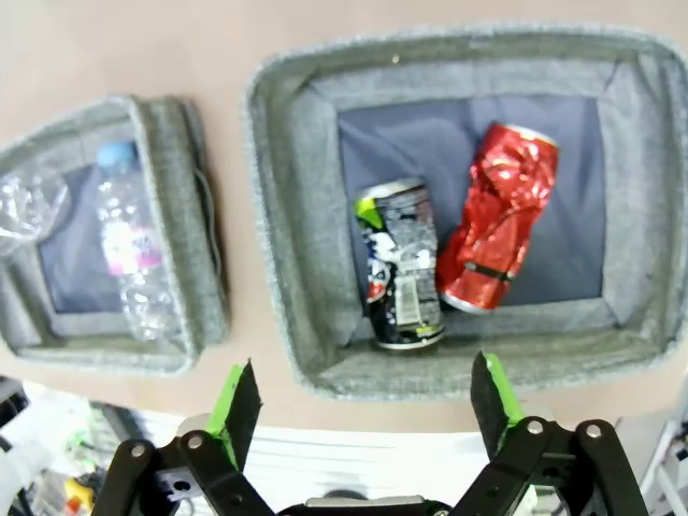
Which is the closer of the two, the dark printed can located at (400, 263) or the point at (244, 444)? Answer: The point at (244, 444).
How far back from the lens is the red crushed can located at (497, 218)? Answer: 9.5 inches.
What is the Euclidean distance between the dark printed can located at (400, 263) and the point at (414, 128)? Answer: 3.9 inches.
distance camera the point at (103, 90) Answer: 12.0 inches.
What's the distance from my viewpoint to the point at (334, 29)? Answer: 10.3 inches.
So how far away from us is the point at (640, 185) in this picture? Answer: 9.4 inches.
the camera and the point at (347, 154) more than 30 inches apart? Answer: No.
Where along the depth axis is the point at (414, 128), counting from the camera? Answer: 10.6 inches.
